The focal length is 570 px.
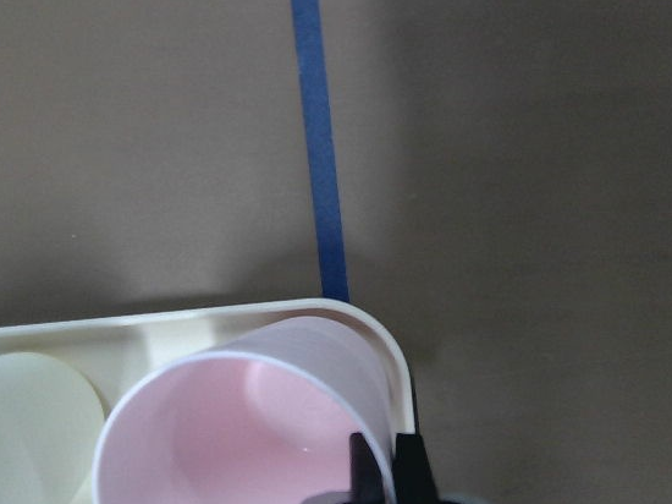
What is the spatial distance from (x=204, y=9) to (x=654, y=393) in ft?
0.728

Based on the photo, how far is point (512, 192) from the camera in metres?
0.209

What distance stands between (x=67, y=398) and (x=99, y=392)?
2.4 centimetres

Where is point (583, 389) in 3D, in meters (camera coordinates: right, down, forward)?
(0.096, 0.053, 0.216)

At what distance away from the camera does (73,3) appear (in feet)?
0.685

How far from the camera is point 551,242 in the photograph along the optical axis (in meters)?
0.210

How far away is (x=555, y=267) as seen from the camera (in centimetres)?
21.1

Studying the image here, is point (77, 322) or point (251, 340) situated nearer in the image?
point (251, 340)

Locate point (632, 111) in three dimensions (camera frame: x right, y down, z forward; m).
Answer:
(0.107, -0.051, 0.203)

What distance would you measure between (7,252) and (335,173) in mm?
130

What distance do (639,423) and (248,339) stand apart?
156mm

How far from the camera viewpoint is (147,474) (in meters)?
0.173

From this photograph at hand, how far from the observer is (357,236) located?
0.214 metres

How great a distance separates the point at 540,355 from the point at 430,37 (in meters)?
0.125

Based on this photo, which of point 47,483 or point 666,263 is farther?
point 666,263

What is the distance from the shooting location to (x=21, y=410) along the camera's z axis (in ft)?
0.575

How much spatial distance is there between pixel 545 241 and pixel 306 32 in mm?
117

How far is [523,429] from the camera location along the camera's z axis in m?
0.220

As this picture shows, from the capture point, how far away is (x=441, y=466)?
8.78 inches

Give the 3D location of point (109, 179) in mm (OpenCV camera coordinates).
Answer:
(-85, -27, 216)

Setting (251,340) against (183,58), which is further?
(183,58)
